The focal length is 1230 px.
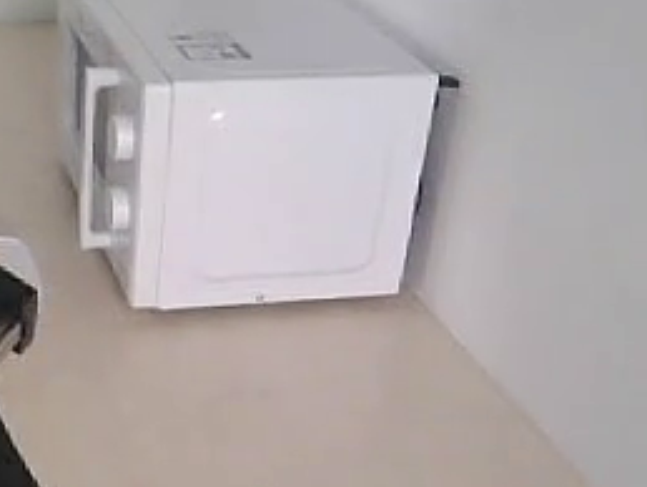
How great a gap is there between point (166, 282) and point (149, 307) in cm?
3.4

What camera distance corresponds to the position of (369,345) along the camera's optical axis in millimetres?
1256

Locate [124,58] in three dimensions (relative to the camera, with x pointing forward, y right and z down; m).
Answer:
(1.197, -0.193, -0.180)

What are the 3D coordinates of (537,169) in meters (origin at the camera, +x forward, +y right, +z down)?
(1.126, 0.184, -0.064)

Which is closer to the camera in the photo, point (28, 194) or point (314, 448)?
point (314, 448)

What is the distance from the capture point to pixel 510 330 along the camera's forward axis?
1187mm

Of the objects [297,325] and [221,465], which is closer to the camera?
[221,465]

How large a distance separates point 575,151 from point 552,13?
0.12 m

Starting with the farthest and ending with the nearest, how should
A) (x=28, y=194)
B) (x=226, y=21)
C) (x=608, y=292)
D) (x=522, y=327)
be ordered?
(x=28, y=194) > (x=226, y=21) > (x=522, y=327) > (x=608, y=292)

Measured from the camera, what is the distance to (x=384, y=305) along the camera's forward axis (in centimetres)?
133.2

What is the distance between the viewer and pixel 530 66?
112.7cm

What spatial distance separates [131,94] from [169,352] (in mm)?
253

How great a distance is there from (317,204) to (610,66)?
0.34 metres

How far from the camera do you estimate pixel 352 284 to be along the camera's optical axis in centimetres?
130.8

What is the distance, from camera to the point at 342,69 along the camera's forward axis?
4.014ft

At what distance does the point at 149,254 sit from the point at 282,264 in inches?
5.56

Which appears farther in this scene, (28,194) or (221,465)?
(28,194)

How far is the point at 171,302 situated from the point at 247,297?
8.0cm

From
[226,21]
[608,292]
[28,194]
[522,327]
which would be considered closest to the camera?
[608,292]

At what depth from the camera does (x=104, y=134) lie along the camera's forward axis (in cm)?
123.3

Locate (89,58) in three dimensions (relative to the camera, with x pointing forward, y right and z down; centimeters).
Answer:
(134.1, -25.5, -20.2)

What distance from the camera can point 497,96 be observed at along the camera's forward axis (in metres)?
1.18

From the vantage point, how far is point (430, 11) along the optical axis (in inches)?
50.77
